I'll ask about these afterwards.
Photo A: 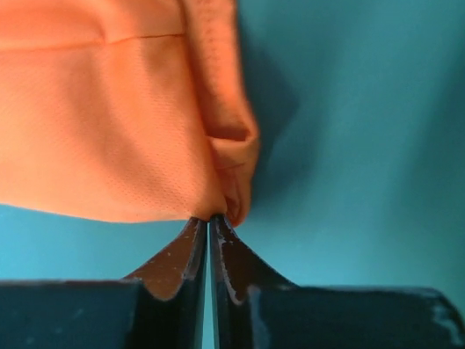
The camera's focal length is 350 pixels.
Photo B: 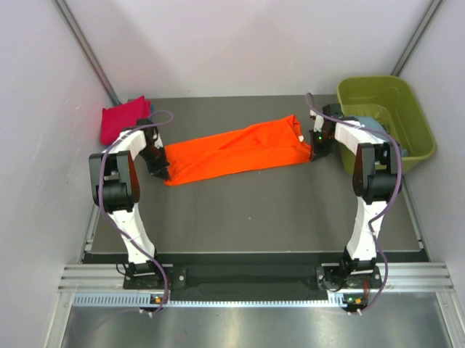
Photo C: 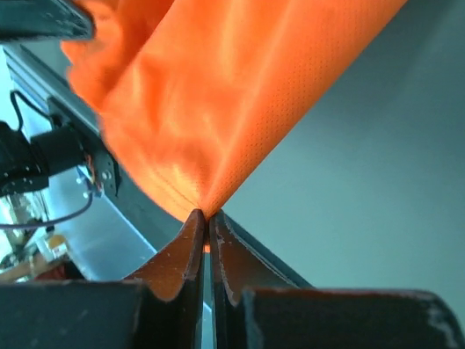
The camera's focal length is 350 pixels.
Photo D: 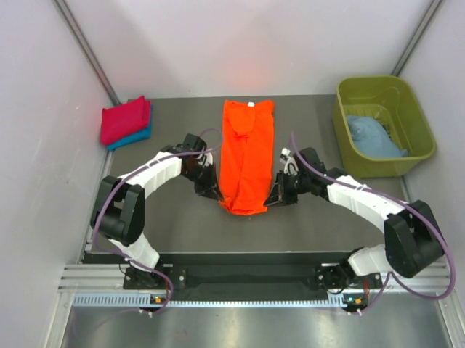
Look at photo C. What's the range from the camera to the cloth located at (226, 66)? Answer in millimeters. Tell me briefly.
The cloth located at (226, 66) sits about 191mm away.

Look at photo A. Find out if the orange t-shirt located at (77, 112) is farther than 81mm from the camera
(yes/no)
yes

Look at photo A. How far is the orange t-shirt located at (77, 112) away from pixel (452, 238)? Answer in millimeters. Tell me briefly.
They're about 161mm apart.

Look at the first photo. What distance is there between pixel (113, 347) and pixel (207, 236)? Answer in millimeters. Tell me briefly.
They're about 85mm apart.

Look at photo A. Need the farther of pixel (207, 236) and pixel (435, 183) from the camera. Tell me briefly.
Pixel (435, 183) is the farther one.

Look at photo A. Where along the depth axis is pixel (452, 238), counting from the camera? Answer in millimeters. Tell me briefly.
It's roughly 147mm from the lens.

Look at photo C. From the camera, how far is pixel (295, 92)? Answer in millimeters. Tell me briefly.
136mm from the camera.

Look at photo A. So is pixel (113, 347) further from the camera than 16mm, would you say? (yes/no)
yes

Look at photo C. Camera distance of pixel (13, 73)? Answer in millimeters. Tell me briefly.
That's 638mm.

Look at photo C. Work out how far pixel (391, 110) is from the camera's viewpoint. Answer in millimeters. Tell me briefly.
About 176mm from the camera.

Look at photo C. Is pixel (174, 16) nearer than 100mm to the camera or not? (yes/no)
no

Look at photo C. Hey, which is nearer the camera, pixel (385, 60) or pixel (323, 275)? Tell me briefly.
Pixel (385, 60) is closer to the camera.

